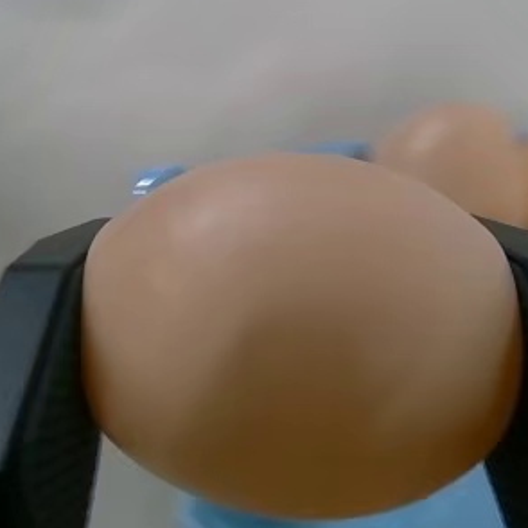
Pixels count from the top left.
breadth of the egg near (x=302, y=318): 4.4 cm.
